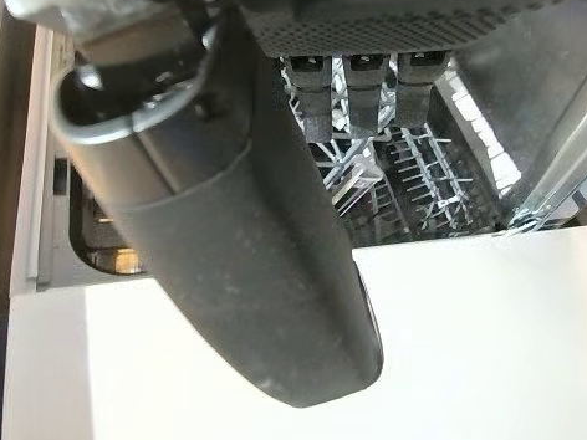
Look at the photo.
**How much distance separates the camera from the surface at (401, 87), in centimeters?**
Approximately 14.7cm

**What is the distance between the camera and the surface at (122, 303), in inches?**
Approximately 9.7in

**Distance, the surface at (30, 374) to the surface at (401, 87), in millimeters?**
Approximately 225mm

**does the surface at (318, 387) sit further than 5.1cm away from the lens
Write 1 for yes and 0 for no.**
1

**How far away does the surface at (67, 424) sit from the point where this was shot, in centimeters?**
Approximately 20.2cm

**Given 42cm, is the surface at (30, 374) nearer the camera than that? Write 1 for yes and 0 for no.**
1

